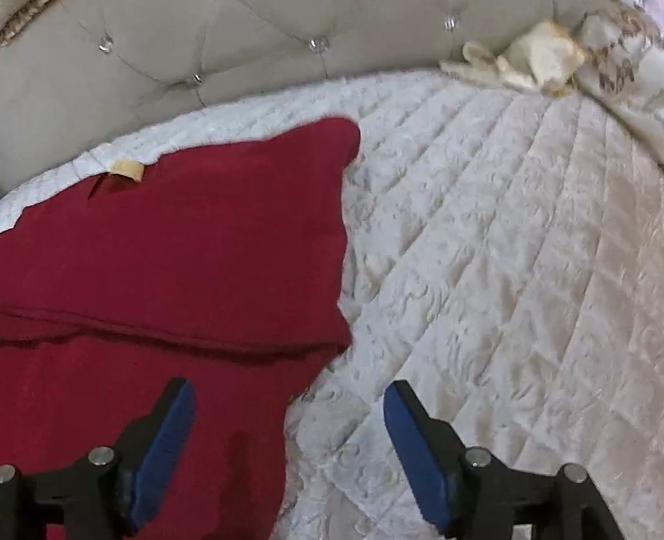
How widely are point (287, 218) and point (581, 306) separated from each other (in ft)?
0.548

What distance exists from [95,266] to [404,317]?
211 mm

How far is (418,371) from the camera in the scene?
0.146 metres

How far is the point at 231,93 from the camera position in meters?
0.377

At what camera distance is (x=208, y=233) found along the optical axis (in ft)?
0.672

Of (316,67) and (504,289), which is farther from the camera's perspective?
(316,67)

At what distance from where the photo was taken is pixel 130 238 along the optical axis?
22.4cm

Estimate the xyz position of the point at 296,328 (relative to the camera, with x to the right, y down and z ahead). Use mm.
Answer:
(-16, 26, 156)

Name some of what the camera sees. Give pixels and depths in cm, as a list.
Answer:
- garment (163, 267): 19.8 cm
- cover (535, 302): 15.4 cm
- label (127, 167): 27.7 cm
- beige tufted headboard (273, 11): 29.6 cm

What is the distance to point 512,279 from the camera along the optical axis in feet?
0.537

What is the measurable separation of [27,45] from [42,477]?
561mm

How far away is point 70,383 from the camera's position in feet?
0.543

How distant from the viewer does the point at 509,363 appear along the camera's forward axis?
0.456ft

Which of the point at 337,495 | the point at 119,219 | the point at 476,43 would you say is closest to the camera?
the point at 337,495

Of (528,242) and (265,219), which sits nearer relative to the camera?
(528,242)

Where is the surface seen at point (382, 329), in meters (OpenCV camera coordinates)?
(0.023, 0.027, 0.162)

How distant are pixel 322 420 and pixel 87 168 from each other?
1.365 feet

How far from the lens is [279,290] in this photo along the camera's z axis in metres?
0.169
